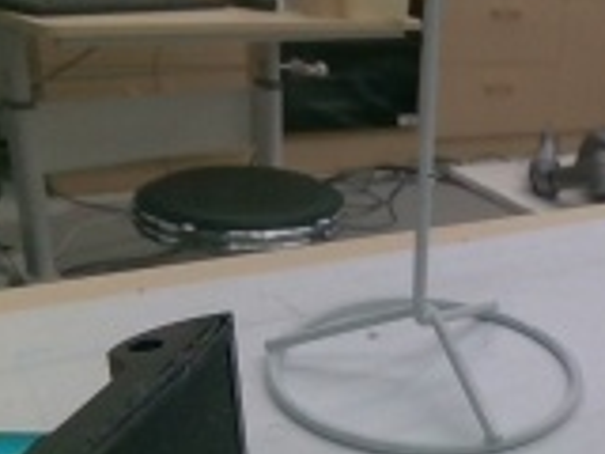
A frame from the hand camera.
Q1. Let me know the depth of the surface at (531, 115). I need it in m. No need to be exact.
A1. 3.14

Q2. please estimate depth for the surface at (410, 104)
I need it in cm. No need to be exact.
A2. 299

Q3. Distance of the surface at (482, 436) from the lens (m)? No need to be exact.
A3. 0.31

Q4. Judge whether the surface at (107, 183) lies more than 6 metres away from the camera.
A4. No

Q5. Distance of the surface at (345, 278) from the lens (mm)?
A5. 456

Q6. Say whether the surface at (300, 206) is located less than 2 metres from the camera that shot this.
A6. Yes

